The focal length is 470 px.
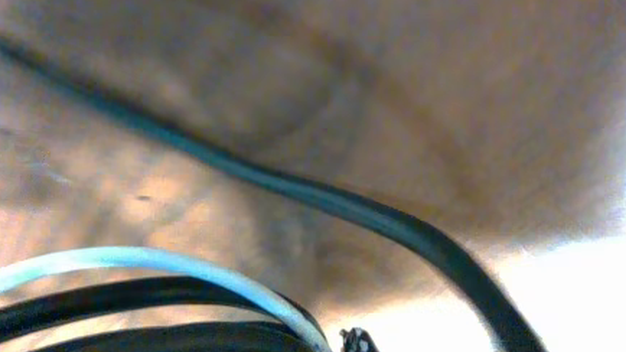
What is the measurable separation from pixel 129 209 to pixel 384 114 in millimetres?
72

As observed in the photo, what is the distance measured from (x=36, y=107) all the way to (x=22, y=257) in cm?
6.2

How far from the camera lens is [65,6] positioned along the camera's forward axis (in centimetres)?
9.5

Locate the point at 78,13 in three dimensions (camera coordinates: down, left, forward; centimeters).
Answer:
(-3.2, 4.6, 9.5)

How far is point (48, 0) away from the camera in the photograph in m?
0.096

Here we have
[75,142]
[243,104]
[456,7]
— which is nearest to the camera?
[456,7]

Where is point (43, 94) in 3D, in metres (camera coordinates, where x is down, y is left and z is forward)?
(-0.019, 0.062, 0.110)

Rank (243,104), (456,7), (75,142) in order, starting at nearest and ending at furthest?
(456,7)
(243,104)
(75,142)

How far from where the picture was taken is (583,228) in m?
0.075

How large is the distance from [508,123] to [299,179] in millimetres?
40

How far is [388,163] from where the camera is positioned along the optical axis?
0.274 ft

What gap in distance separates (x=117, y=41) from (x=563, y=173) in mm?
85

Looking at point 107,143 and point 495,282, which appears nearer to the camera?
point 495,282

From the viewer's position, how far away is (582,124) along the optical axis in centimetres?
6.8

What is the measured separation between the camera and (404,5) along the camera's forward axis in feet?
0.231

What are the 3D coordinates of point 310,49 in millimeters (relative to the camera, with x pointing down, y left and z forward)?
(-21, 0, 79)

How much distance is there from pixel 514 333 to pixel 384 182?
4.1 cm

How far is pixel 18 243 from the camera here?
146mm

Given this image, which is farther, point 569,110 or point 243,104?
point 243,104

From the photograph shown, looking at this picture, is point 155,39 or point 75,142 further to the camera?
point 75,142

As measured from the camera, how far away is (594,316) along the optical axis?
82 millimetres

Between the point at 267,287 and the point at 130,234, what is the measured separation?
40 mm

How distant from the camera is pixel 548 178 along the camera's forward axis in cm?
7.4
